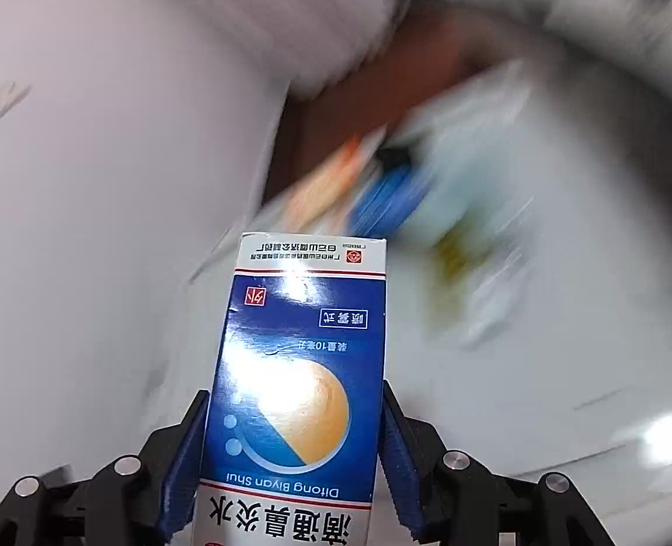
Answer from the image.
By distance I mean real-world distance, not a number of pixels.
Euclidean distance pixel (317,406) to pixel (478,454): 139 mm
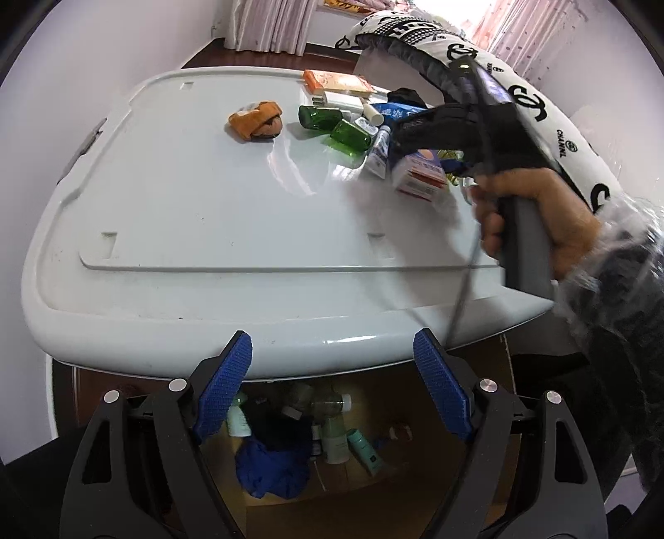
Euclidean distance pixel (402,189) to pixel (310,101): 194 mm
